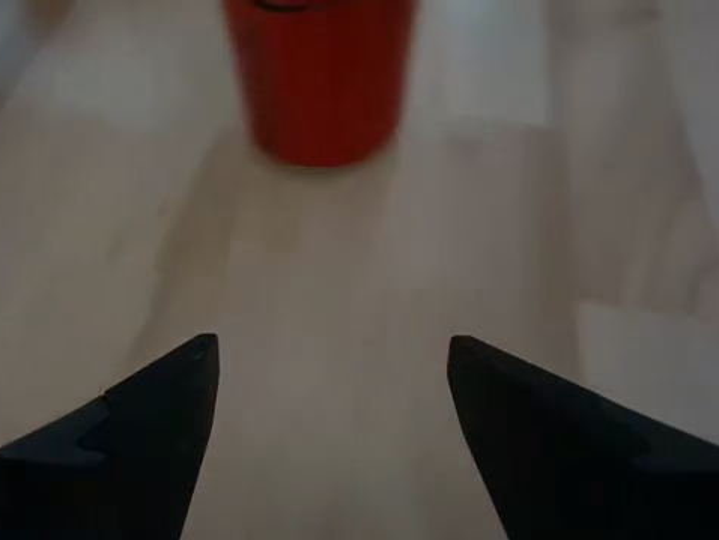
Along where the gripper points, the separation between its tips and the red can is 6.6 cm.
Along its own axes, the gripper should go toward the red can by 0.2 cm left and 7.0 cm up.
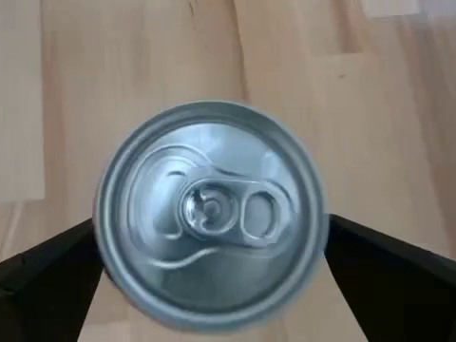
Along its own axes, the gripper should go toward the can by 0.4 cm left and 1.0 cm up.
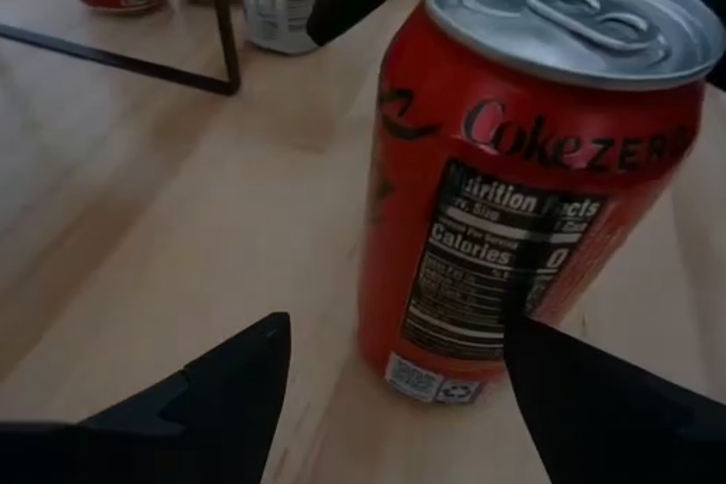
Along its own axes, the gripper should go toward the can @ (540, 100) by 1.8 cm right and 5.4 cm up.
